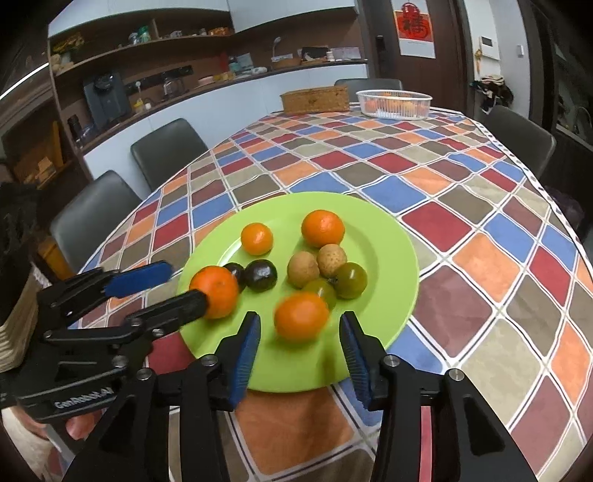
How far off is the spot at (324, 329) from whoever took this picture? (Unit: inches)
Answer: 6.3 in.
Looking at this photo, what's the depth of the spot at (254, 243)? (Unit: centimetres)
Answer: 21.4 cm.
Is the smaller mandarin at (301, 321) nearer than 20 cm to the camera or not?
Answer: Yes.
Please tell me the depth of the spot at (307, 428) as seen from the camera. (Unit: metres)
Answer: 0.116 m.
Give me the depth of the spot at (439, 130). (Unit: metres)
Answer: 0.464 m.
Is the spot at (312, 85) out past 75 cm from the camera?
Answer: Yes.
